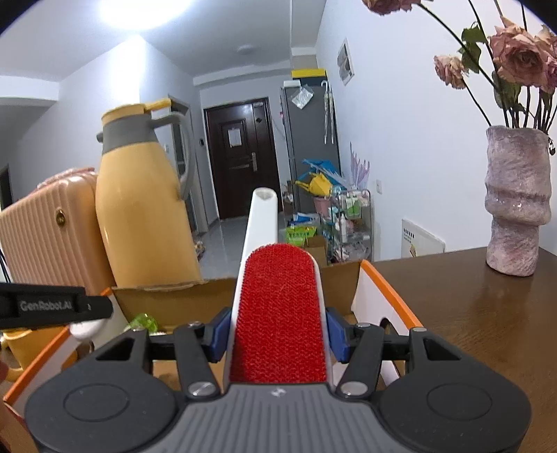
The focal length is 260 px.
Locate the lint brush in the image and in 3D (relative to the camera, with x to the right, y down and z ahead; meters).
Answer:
(279,314), at (0.000, 0.031, 0.125)

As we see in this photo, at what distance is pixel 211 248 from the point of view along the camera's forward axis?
3.327 metres

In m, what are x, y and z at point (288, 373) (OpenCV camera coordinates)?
(0.004, 0.050, 0.099)

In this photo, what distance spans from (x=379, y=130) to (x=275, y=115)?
123.09 inches

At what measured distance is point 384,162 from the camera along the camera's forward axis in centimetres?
143.3

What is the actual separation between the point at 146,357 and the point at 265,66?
468.9cm

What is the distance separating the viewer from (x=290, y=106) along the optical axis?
8.242ft

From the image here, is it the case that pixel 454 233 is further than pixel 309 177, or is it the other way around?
pixel 309 177

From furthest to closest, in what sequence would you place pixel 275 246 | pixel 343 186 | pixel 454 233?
pixel 343 186 > pixel 454 233 > pixel 275 246

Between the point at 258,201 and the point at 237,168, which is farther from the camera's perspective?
the point at 237,168

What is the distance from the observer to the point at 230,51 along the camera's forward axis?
2.893 metres

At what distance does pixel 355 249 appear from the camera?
194.0 centimetres

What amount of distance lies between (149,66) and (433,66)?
296.1cm

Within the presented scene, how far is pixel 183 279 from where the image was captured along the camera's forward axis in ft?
1.161

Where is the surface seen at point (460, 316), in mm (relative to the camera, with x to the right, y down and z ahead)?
(222, 80, 254)

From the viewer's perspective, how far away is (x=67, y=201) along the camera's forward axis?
28.0 centimetres

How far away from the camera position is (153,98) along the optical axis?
234.9 cm

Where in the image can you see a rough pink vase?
(515, 205)

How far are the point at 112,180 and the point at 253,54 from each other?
403.3cm
